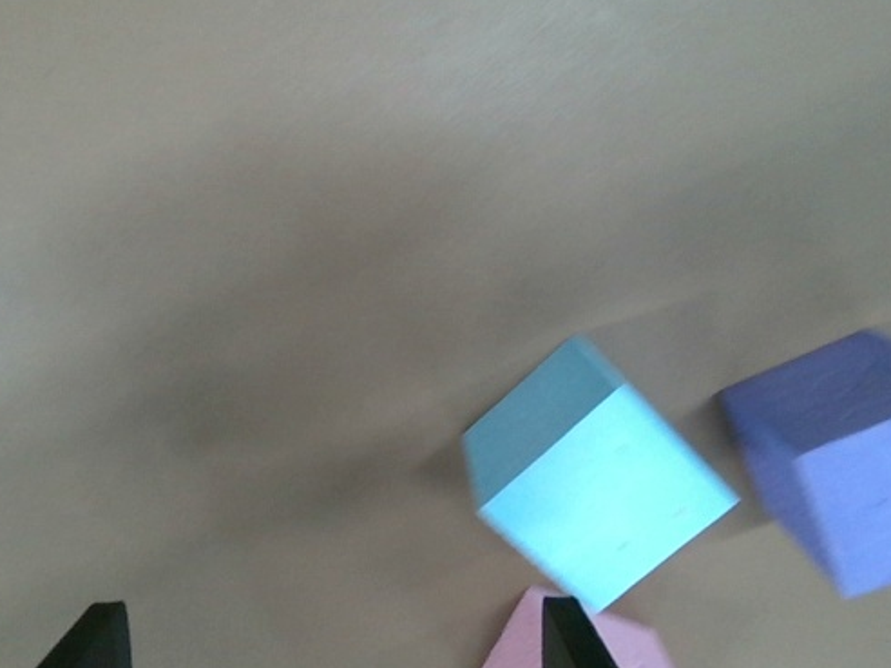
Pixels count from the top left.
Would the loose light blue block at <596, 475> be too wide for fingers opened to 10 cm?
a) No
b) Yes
a
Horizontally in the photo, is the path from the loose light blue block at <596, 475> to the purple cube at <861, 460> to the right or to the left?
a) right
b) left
a
